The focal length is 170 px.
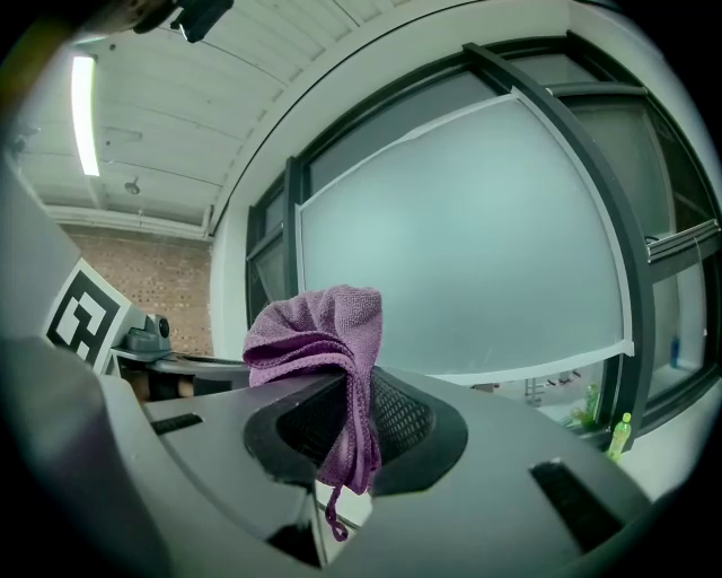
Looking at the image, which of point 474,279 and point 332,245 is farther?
point 332,245

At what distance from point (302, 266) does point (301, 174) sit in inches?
33.59

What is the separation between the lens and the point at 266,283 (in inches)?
59.77

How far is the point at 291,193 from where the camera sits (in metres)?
1.197

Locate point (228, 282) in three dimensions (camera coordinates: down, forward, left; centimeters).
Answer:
(-2.2, 149.4, 136.0)

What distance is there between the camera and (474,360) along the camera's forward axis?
55.4cm

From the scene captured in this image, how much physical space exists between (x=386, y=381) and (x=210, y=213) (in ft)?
9.479

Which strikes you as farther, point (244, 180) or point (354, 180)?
point (244, 180)

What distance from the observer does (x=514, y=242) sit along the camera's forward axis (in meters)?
0.484

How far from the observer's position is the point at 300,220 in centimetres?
121.5

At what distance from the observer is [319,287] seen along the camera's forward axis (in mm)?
1061

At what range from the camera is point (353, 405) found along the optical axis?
0.308ft

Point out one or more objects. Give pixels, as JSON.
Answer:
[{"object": "bunched purple terry cloth", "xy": [319, 332]}]

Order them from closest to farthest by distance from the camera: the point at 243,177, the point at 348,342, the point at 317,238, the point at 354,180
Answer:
1. the point at 348,342
2. the point at 354,180
3. the point at 317,238
4. the point at 243,177

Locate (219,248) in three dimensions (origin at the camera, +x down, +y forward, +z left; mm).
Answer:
(-430, 1665, 1684)

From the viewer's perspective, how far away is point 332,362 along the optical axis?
93mm

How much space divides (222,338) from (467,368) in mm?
2027

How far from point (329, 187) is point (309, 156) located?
1.830 ft
